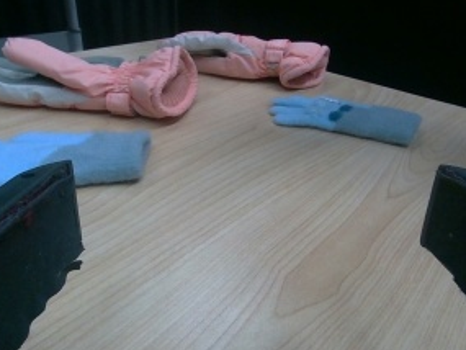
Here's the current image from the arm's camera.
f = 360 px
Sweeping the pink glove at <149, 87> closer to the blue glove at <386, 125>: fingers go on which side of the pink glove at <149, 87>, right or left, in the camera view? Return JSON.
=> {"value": "left"}
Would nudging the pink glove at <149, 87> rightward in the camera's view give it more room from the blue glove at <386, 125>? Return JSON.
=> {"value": "no"}
